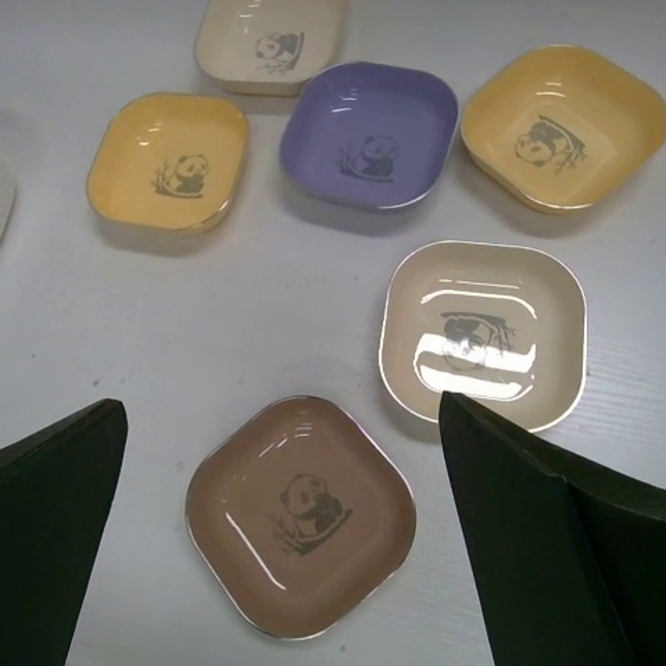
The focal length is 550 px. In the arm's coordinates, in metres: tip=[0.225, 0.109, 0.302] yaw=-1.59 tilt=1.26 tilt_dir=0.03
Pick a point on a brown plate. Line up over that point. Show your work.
Brown plate: at (301, 518)
Going straight down, the gripper lands at: (355, 502)
Gap right in the image ≈ -0.040 m
Gap up in the image ≈ -0.010 m
Image right, in the arm's axes = (cos(yaw), sin(yaw)) = (cos(-1.59), sin(-1.59)) = (-0.019, -1.000)
Image up, in the arm's axes = (-sin(yaw), cos(yaw)) = (1.000, -0.019)
Move = gap right × image right + gap up × image up = -0.040 × (-0.019, -1.000) + (-0.010) × (1.000, -0.019) = (-0.009, 0.040) m
Target = tip + move = (0.225, 0.109) + (-0.009, 0.040) = (0.216, 0.149) m
Length of the move = √((-0.009)² + 0.040²) = 0.041 m
Lined up to begin with (within 0.02 m)? 0.041 ≥ 0.02, so no
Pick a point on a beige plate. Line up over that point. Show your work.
Beige plate: at (486, 335)
Going straight down, the gripper lands at: (355, 502)
Gap right in the image ≈ 0.109 m
Gap up in the image ≈ 0.124 m
Image right, in the arm's axes = (cos(yaw), sin(yaw)) = (cos(-1.59), sin(-1.59)) = (-0.019, -1.000)
Image up, in the arm's axes = (-sin(yaw), cos(yaw)) = (1.000, -0.019)
Move = gap right × image right + gap up × image up = 0.109 × (-0.019, -1.000) + 0.124 × (1.000, -0.019) = (0.122, -0.111) m
Target = tip + move = (0.225, 0.109) + (0.122, -0.111) = (0.347, -0.002) m
Length of the move = √(0.122² + (-0.111)²) = 0.165 m
Lined up to begin with (within 0.02 m)? 0.165 ≥ 0.02, so no
